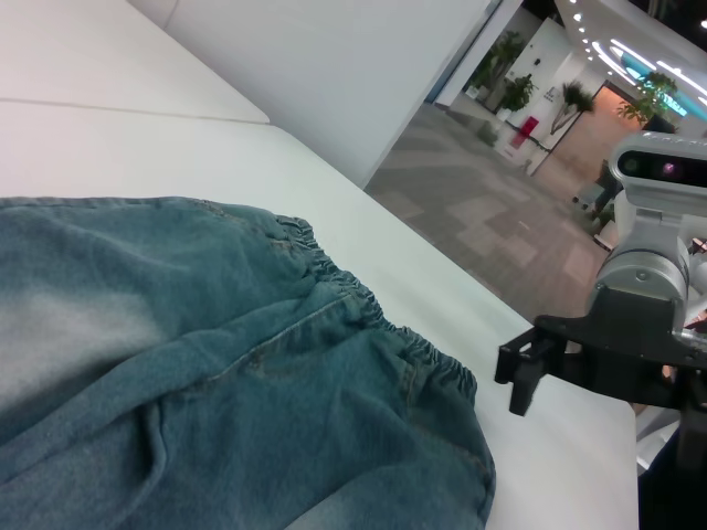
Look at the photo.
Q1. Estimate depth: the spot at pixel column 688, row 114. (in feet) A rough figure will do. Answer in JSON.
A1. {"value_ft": 19}

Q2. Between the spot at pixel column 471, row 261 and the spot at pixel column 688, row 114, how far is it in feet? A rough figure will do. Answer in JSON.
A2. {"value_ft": 12}

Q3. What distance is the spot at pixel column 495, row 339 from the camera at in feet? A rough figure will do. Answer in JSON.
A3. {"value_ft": 2}

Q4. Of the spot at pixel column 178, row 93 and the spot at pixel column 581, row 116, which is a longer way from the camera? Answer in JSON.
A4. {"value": "spot at pixel column 581, row 116"}

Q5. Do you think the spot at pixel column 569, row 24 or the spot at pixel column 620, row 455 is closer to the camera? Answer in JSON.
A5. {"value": "spot at pixel column 620, row 455"}

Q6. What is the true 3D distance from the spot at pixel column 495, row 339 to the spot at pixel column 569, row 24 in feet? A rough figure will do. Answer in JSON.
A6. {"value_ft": 20}

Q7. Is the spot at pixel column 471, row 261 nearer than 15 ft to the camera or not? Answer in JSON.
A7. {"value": true}

